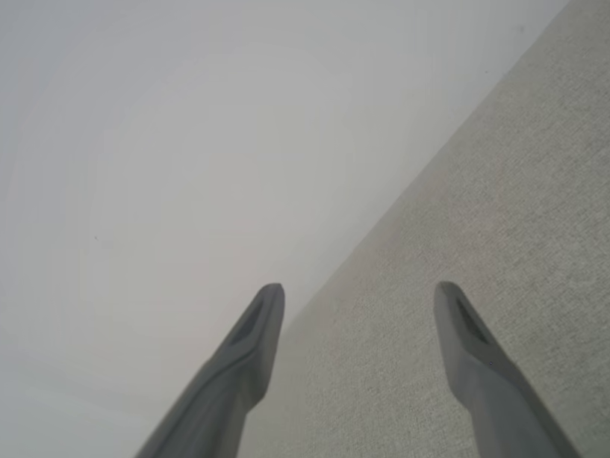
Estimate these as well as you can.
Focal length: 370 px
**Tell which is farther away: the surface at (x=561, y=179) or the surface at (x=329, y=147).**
the surface at (x=329, y=147)

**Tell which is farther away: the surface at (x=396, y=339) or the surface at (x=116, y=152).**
the surface at (x=116, y=152)

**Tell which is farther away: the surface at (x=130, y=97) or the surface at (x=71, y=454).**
the surface at (x=71, y=454)

